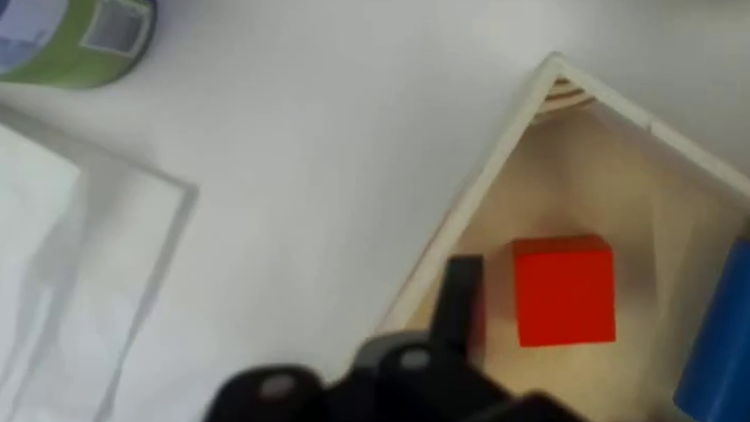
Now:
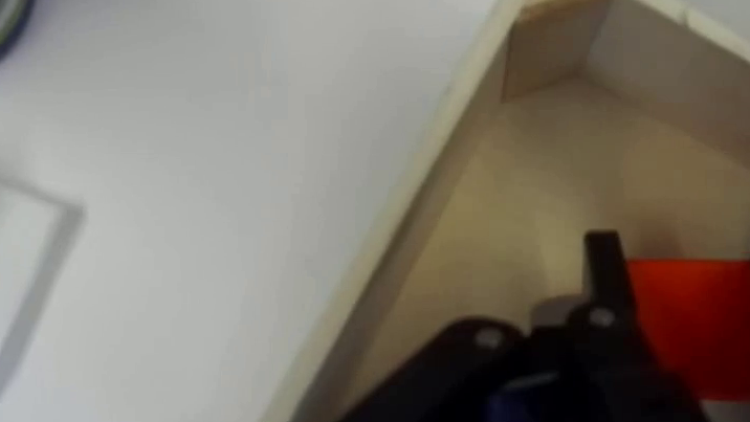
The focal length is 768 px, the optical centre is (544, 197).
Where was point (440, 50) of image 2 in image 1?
[470, 81]
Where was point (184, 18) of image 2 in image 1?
[272, 44]
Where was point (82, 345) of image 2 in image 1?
[200, 287]
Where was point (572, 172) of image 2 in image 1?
[564, 184]
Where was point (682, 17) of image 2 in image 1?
[647, 126]
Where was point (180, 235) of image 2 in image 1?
[270, 212]
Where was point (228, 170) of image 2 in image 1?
[306, 166]
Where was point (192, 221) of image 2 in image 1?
[278, 203]
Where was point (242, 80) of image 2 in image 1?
[316, 96]
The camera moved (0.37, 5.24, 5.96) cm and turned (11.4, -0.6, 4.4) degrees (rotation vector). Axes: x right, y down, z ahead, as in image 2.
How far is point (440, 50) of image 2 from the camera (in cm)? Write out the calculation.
Match in image 1: (470, 81)
Lens distortion: small
With the camera's turn undone = (470, 81) rotated by (-11.4, 0.6, -4.4) degrees = (476, 240)
Parallax in y = 240 - 50 = 190 px
Pixels from centre = 240 - 197 = 43 px
Depth = (focal length * move down - pixels from centre * move ahead) / parallax = (768 * 5.24 - 43 * 5.96) / 190 = (4024.32 - 256.28) / 190 = 3768.04 / 190 = 19.8 cm
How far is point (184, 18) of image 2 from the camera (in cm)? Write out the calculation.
Match in image 1: (272, 44)
Lens distortion: small
With the camera's turn undone = (272, 44) rotated by (-11.4, 0.6, -4.4) degrees = (281, 219)
Parallax in y = 219 - 18 = 201 px
Pixels from centre = 219 - 197 = 22 px
Depth = (focal length * move down - pixels from centre * move ahead) / parallax = (768 * 5.24 - 22 * 5.96) / 201 = (4024.32 - 131.12) / 201 = 3893.2 / 201 = 19.4 cm
